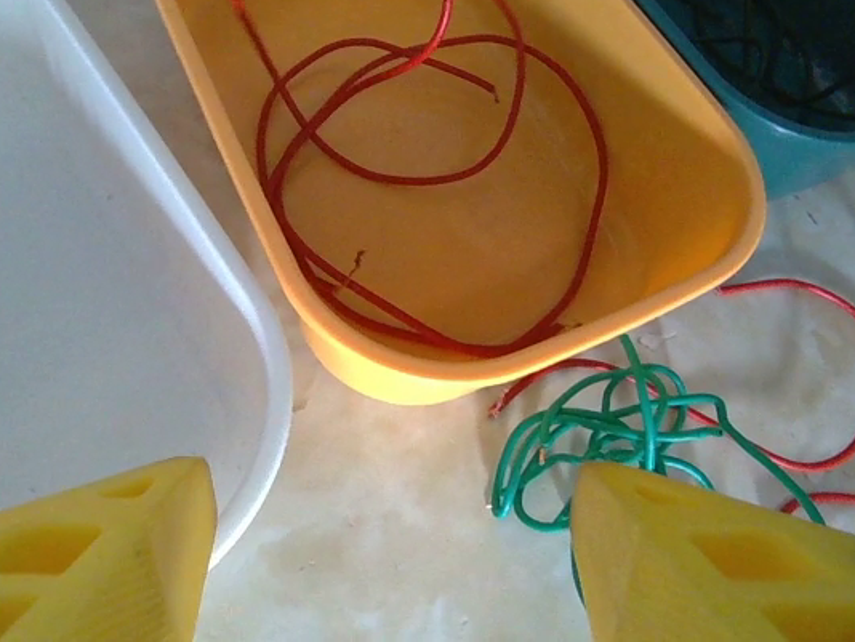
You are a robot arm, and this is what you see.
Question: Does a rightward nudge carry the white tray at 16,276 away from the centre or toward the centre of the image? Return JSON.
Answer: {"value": "toward the centre"}

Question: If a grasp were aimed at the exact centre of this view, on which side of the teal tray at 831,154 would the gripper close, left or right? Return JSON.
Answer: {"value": "left"}

